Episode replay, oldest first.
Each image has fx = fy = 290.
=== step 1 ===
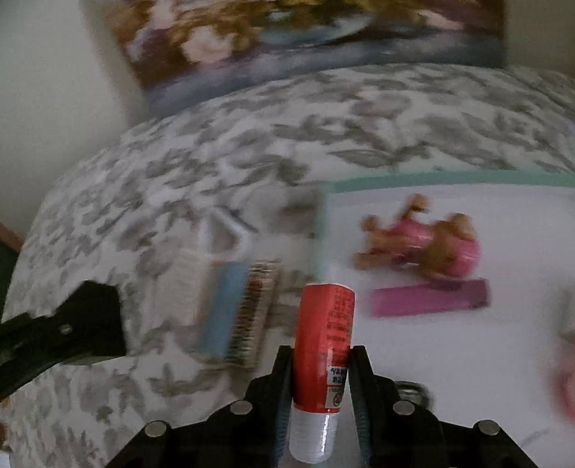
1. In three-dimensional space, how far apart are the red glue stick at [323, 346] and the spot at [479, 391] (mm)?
about 120 millimeters
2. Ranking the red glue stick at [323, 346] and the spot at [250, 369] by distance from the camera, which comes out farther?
the spot at [250, 369]
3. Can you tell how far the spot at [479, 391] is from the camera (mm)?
about 125 millimeters
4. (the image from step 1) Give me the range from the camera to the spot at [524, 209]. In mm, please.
about 173 millimeters
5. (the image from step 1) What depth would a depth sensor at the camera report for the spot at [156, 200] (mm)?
about 323 millimeters
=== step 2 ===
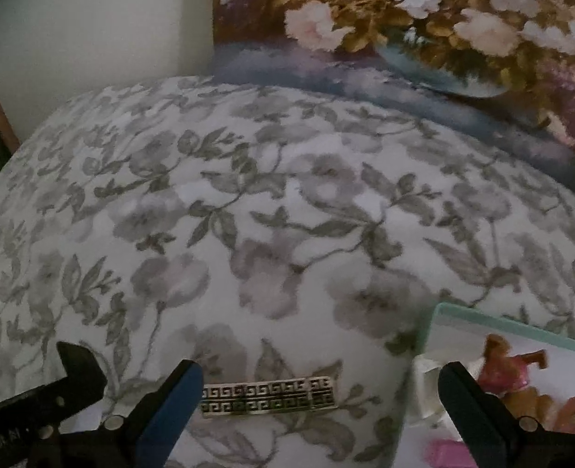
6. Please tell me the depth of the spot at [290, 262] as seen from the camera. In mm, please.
about 201 millimeters
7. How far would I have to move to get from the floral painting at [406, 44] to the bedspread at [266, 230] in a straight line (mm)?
about 272 millimeters
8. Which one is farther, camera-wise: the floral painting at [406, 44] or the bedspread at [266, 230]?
the floral painting
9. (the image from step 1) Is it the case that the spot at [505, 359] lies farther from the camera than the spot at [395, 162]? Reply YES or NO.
NO
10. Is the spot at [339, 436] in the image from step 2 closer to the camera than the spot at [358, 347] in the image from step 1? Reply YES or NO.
NO
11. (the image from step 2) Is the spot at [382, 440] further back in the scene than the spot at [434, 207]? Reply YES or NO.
NO
